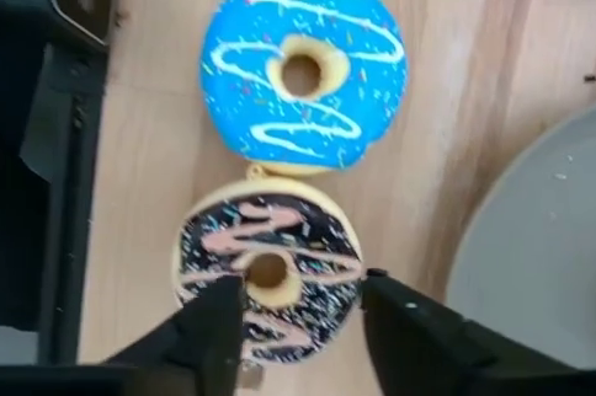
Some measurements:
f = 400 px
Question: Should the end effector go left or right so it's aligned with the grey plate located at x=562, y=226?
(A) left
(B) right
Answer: B

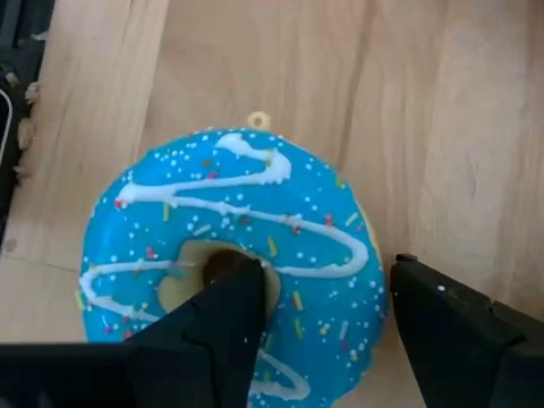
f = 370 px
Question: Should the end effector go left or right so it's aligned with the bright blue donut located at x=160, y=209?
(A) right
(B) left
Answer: B

